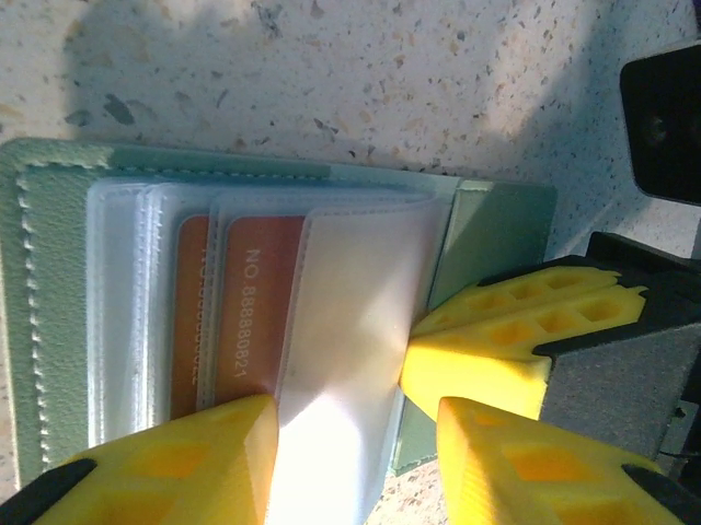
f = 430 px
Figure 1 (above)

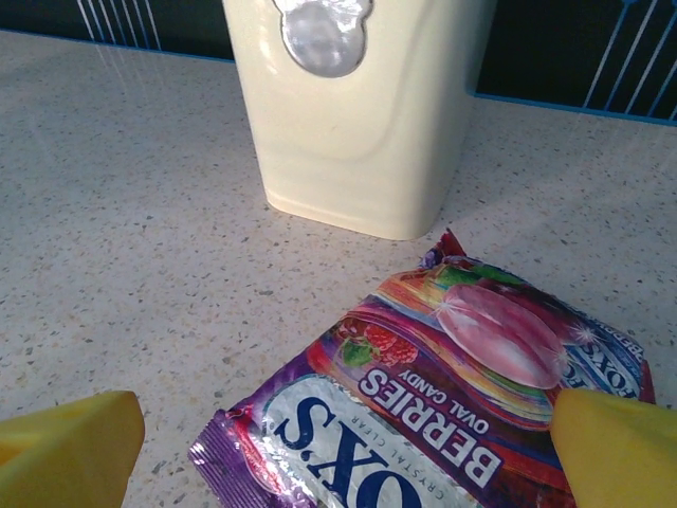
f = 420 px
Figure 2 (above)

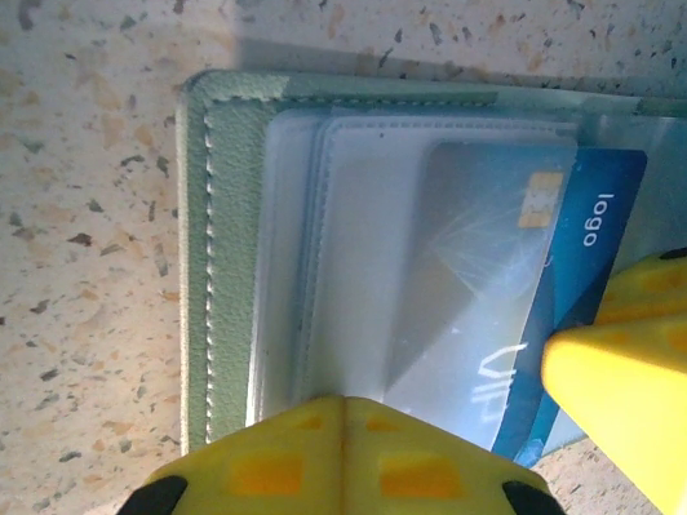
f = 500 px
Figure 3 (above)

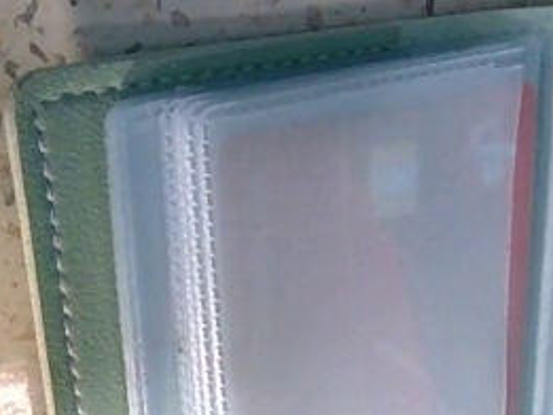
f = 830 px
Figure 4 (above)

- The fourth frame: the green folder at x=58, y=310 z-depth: 10.8 centimetres
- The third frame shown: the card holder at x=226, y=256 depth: 7.8 centimetres
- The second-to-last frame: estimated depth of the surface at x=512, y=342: 11.1 centimetres
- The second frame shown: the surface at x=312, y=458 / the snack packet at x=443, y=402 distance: 5.0 centimetres
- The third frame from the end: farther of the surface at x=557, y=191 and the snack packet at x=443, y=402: the surface at x=557, y=191
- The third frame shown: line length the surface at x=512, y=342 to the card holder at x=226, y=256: 6.6 centimetres
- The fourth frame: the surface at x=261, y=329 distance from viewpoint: 11.9 centimetres
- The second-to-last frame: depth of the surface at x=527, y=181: 9.4 centimetres
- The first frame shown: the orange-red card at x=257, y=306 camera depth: 8.3 centimetres
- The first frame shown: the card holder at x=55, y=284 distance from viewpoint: 7.1 centimetres
